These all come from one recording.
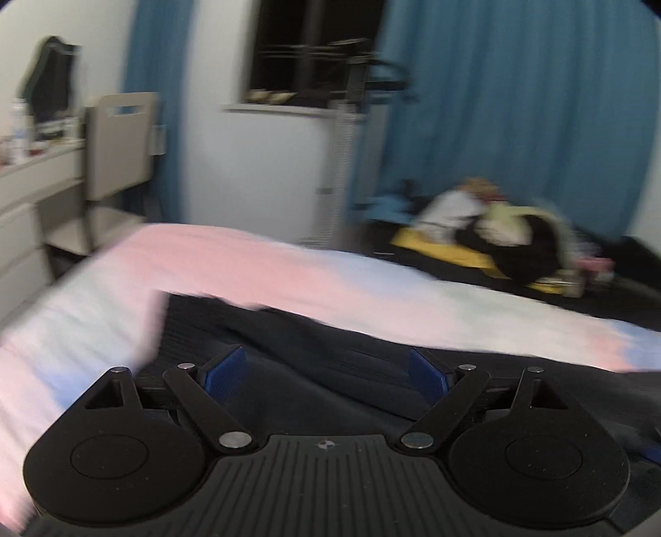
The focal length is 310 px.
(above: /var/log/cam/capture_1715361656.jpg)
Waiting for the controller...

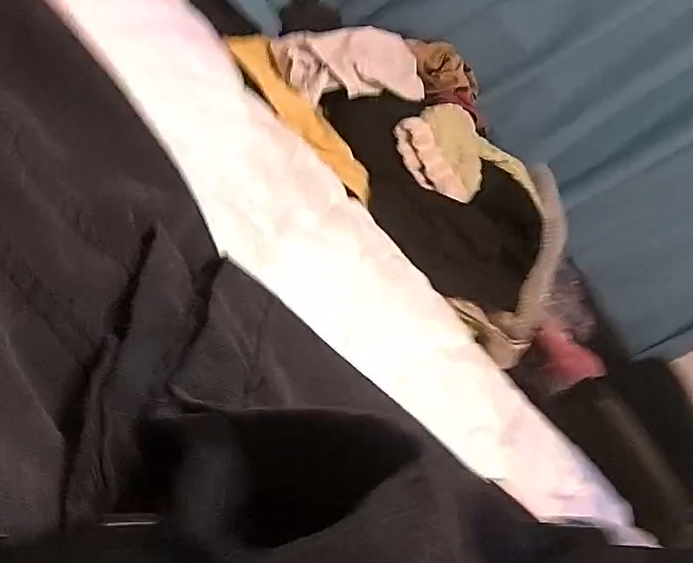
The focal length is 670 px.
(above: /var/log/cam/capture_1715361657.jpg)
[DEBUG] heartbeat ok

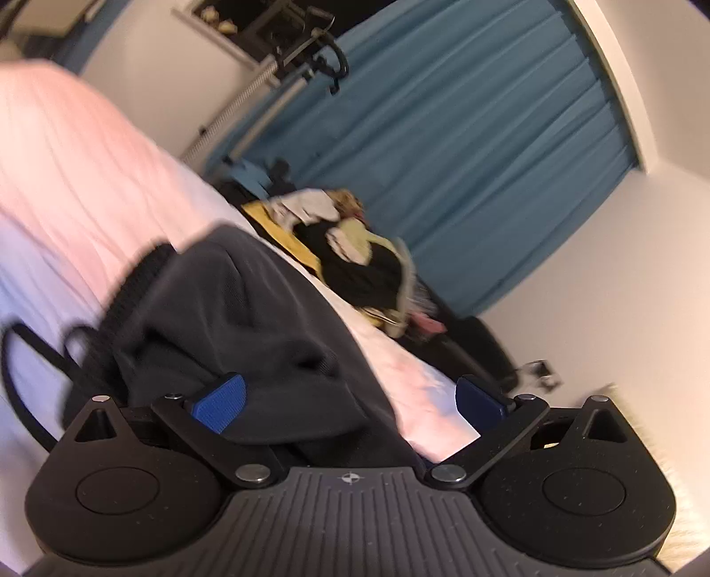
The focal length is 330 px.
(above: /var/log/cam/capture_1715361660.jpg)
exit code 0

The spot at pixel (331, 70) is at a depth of 90.5 cm.
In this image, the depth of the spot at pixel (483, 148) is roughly 144.0 cm.
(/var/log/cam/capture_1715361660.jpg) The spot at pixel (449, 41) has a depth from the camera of 112.1 cm.
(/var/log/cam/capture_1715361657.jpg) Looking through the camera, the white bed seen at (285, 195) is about 43.4 cm away.
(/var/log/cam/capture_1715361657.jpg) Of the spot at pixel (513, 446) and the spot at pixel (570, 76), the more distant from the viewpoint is the spot at pixel (570, 76).
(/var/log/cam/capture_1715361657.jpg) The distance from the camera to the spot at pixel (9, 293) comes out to 18.5 cm.
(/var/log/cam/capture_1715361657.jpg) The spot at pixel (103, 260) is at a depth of 21.8 cm.
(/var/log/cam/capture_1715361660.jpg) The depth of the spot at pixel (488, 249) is 179.4 cm.
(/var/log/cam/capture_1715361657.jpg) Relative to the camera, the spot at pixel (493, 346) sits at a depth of 121.0 cm.
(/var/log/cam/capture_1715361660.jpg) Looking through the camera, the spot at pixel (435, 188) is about 155.2 cm away.
